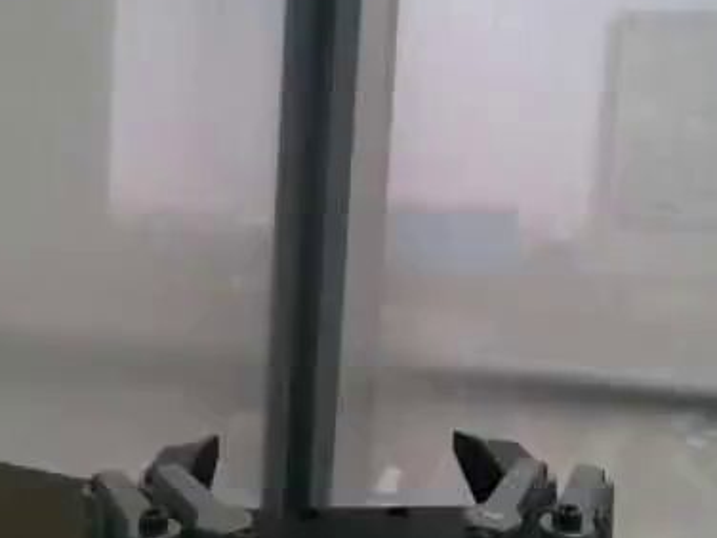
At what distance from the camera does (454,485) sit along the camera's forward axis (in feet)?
2.759

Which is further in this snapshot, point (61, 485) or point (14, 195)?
point (14, 195)

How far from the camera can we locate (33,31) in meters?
0.917

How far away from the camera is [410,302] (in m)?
0.850

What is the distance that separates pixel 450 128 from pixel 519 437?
16.11 inches

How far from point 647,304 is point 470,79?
1.171 ft

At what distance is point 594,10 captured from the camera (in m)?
0.803

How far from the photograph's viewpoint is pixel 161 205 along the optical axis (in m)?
0.894

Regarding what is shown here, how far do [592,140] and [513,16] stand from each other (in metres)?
0.183

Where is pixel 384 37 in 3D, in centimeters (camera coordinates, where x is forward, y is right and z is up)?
(84.5, 3.2, 30.1)

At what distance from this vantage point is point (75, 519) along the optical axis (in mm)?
625

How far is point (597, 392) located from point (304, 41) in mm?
587

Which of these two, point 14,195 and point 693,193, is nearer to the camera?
point 693,193

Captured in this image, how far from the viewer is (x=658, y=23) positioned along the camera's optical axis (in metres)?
0.792

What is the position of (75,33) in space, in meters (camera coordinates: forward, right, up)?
(0.905, -0.413, 0.342)

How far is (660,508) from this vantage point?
2.609 feet

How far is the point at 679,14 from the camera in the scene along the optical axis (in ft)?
2.586

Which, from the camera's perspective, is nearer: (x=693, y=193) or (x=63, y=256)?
(x=693, y=193)

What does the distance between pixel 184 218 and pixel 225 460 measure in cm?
35.1

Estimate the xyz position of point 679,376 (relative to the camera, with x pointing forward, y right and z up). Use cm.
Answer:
(79.2, 39.1, -13.2)

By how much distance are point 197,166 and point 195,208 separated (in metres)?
0.058
